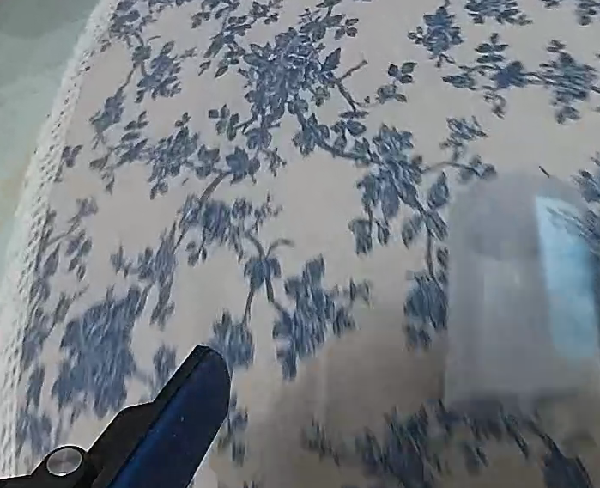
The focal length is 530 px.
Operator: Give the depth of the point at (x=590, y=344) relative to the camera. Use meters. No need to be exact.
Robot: Estimated at 0.19 m.
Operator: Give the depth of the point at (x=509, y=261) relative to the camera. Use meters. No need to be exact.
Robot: Estimated at 0.22 m.
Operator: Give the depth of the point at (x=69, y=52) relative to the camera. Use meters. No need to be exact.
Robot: Estimated at 0.41 m.
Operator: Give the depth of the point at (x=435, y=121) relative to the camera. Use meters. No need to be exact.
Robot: Estimated at 0.26 m.
